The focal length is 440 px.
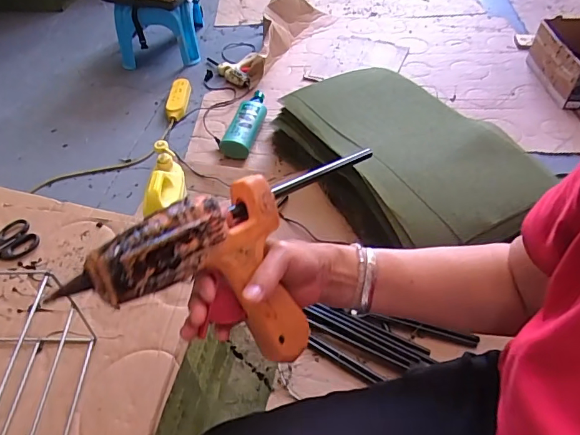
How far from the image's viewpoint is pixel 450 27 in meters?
1.620

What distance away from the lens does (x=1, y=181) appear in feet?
3.858

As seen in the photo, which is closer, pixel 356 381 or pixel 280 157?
pixel 356 381

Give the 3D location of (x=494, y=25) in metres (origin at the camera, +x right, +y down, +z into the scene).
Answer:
(0.752, -0.715, 1.626)

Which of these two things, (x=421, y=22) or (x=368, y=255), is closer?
(x=368, y=255)

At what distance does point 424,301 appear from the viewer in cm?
44.0

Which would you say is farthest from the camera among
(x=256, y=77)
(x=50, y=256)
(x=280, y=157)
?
(x=256, y=77)

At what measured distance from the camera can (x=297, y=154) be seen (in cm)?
111.5

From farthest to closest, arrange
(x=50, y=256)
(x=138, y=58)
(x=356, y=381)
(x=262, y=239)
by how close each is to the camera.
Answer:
(x=138, y=58) > (x=356, y=381) > (x=50, y=256) > (x=262, y=239)

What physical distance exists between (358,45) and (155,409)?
139.8 centimetres

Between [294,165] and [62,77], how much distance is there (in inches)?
37.18

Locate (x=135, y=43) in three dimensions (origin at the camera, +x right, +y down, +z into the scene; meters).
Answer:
(-0.569, -0.640, 1.506)

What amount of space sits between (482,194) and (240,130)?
60.4 centimetres

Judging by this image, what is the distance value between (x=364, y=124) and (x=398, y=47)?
64.4cm

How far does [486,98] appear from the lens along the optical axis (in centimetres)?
133.9

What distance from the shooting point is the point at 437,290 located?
43.6 cm

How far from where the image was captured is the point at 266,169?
114.2cm

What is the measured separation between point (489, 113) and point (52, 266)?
122.0 centimetres

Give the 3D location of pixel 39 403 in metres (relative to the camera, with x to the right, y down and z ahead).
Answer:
(-0.262, 0.192, 0.458)

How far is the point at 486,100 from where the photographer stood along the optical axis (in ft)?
4.377

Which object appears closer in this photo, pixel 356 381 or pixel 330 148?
pixel 356 381

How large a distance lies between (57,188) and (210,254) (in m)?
0.972

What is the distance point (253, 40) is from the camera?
1.610m
